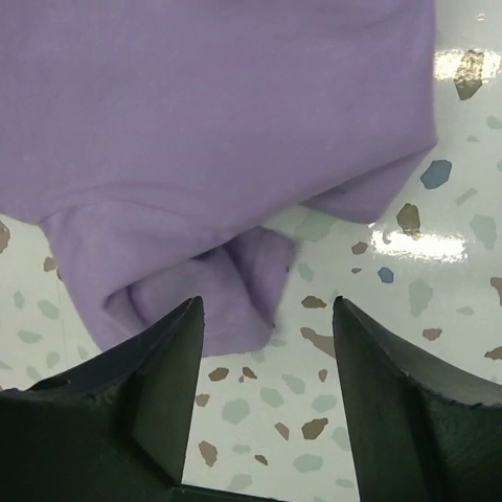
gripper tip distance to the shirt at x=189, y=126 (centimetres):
11
